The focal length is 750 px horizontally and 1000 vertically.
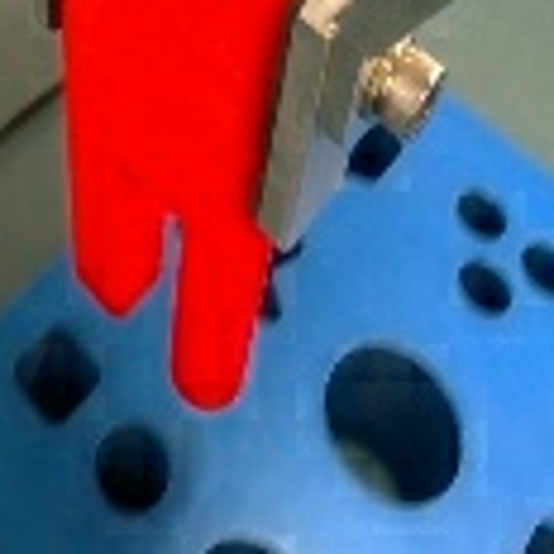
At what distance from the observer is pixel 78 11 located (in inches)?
5.40

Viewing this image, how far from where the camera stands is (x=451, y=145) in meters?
0.31

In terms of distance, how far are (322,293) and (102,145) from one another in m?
0.12

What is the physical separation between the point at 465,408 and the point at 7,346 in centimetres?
14.7

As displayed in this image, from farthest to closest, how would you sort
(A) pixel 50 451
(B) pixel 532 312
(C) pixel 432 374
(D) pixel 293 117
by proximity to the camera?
(B) pixel 532 312 > (C) pixel 432 374 > (A) pixel 50 451 > (D) pixel 293 117

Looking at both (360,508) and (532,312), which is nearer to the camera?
(360,508)

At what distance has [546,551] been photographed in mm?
247

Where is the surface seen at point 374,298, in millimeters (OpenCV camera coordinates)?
(32, 5, 268)

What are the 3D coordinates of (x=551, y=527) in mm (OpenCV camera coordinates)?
(79, 55, 242)

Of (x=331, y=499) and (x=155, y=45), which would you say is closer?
(x=155, y=45)

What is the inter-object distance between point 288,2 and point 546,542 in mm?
178

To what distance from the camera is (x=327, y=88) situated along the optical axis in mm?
115

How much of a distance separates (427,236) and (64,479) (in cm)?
14.8

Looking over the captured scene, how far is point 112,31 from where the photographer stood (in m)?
0.13

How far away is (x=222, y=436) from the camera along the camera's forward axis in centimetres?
23.0

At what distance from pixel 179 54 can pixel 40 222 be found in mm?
206

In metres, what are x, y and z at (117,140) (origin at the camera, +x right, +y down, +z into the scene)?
(-0.033, -0.021, 0.150)

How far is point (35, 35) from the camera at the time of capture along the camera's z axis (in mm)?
338

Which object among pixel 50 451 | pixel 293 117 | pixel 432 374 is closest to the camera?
pixel 293 117

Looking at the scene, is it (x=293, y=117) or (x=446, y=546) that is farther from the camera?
(x=446, y=546)

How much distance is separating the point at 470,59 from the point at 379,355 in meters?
0.21

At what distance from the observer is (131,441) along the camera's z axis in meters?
0.23

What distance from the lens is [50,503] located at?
0.681ft
